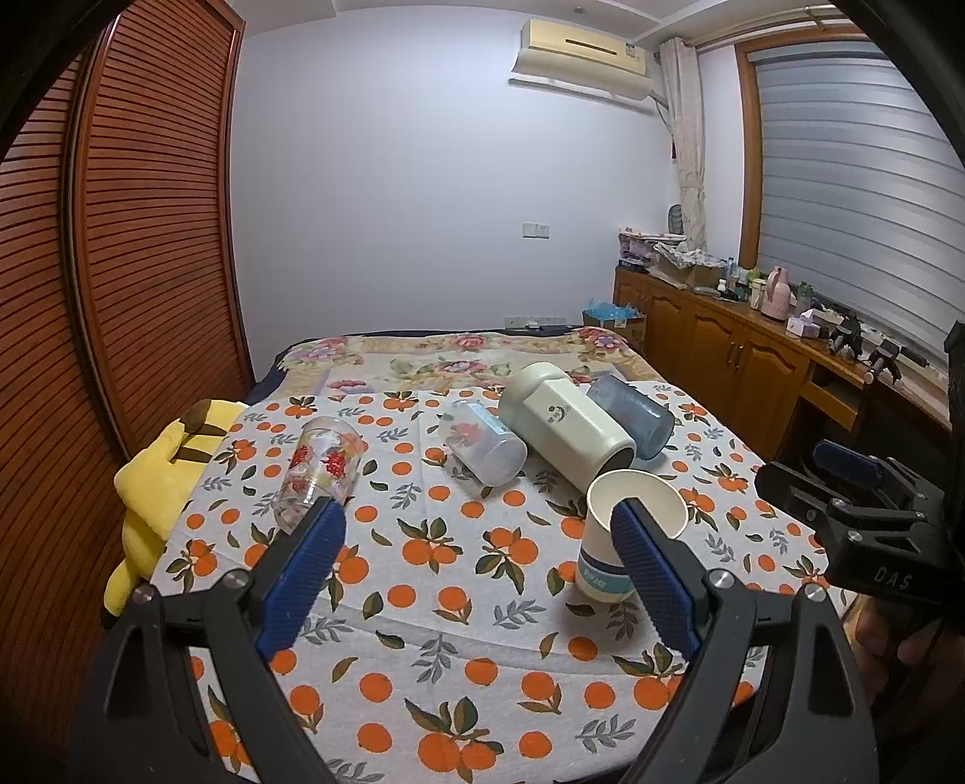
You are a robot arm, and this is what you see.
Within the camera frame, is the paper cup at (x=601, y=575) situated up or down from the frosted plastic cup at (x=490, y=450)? down
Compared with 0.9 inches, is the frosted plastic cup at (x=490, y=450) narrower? No
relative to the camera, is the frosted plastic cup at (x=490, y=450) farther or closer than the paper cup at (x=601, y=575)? farther
